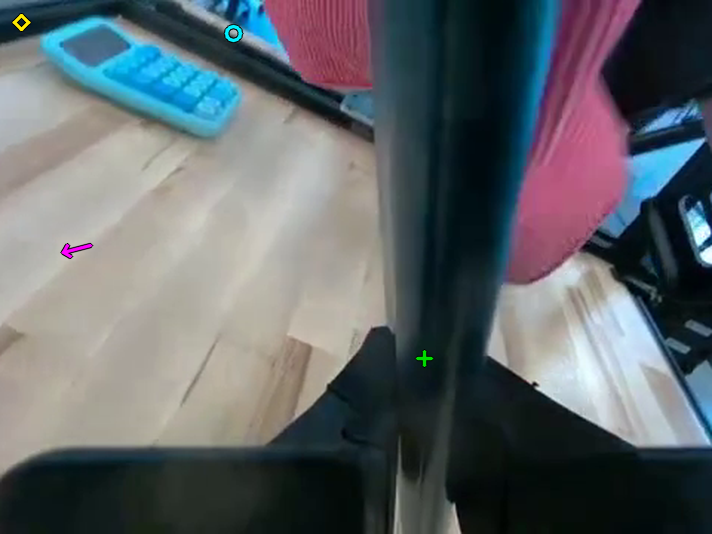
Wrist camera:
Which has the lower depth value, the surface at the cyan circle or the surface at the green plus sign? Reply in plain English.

The surface at the green plus sign is nearer the lens.

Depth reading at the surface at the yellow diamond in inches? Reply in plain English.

That's 17.3 inches.

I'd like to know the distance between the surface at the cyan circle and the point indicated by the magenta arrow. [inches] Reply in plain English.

Around 18.9 inches, point to point.

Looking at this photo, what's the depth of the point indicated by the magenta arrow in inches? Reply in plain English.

Roughly 11.4 inches from the viewpoint.

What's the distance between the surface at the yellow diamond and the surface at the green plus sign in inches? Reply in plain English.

Approximately 20.8 inches.

